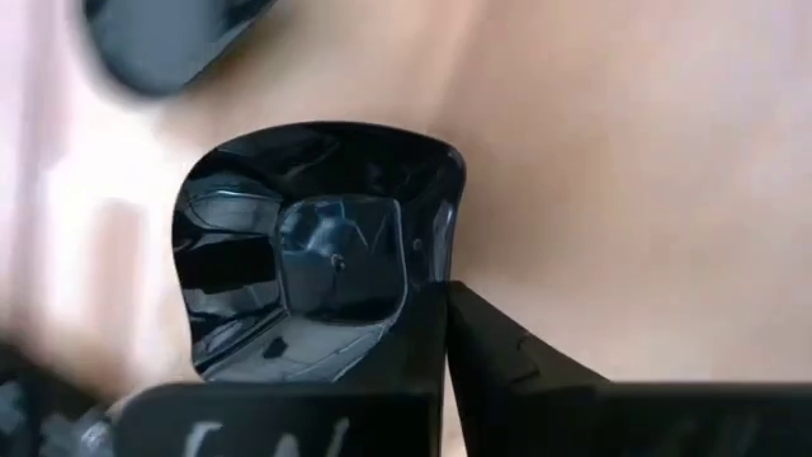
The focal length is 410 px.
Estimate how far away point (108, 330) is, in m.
0.181
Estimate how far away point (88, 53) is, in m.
0.144
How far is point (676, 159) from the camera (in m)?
0.100
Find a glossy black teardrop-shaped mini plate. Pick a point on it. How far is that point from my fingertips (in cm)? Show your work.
Where the fingertips would meet: at (447, 304), depth: about 11.0 cm
Glossy black teardrop-shaped mini plate: at (320, 201), depth: about 11.7 cm
Forward = object depth - fingertip depth = 11.7 - 11.0 = 0.7 cm
Right of the fingertips: about -3.5 cm
Down from the fingertips: about -2.8 cm
Straight-line distance = sqrt(forward^2 + right^2 + down^2) = sqrt(0.7^2 + (-3.5)^2 + (-2.8)^2) = 4.5 cm
